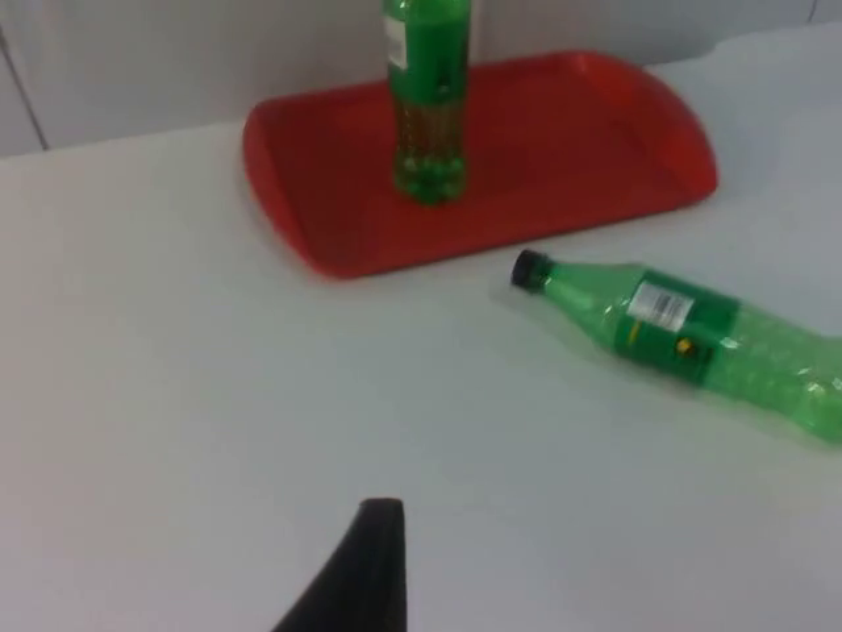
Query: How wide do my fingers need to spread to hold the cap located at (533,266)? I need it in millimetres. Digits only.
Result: 23
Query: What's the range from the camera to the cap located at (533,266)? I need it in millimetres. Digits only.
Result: 555
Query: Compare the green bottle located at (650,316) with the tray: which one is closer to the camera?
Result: green bottle
